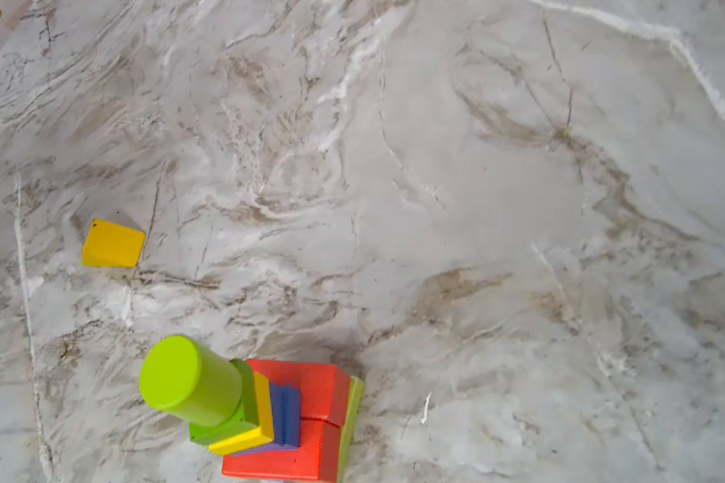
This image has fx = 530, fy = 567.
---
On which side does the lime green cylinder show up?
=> left
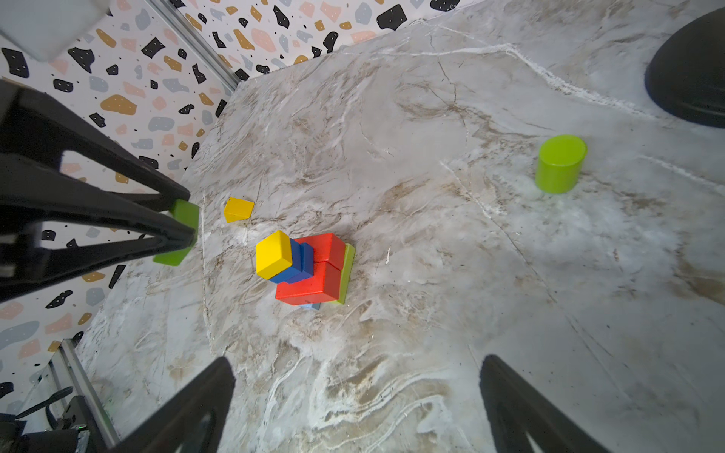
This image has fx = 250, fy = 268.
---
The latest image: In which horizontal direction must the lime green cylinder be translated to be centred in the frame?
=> left
